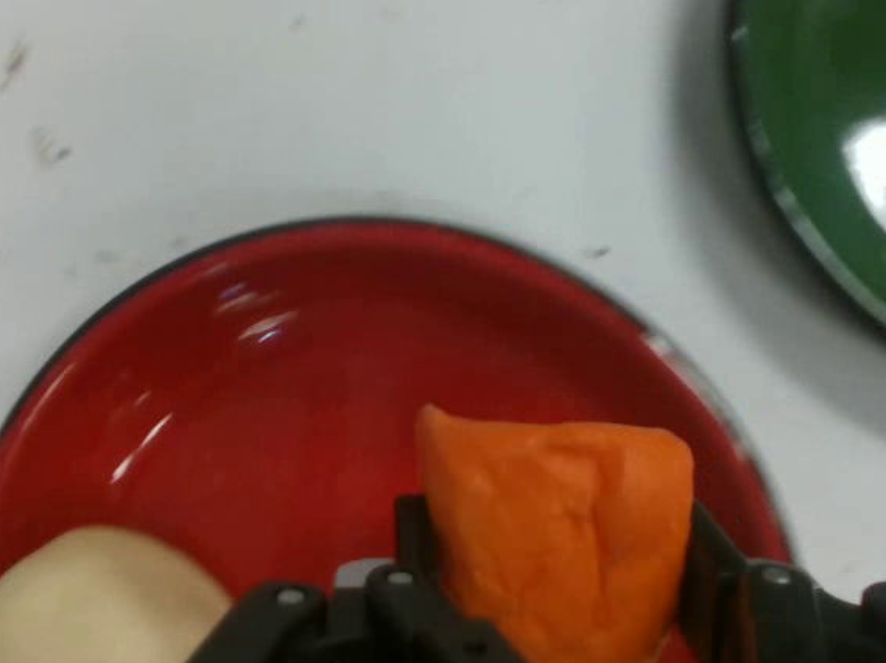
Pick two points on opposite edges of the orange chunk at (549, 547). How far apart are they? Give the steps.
Physical span ≈ 4.1 cm
Edges: (437, 537), (685, 560)
Span in pixels = √((685 - 437)² + (560 - 537)²) = 249 px
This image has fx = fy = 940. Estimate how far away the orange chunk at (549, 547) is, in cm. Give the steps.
Depth = focal length × physical span / span in pixels = 940 × 4.1 / 249 = 15.5 cm
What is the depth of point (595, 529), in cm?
15.6
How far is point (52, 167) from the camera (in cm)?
32.6
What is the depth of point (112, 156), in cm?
32.4
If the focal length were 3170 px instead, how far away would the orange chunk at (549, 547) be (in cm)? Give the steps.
Depth = focal length × physical span / span in pixels = 3170 × 4.1 / 249 = 52.2 cm
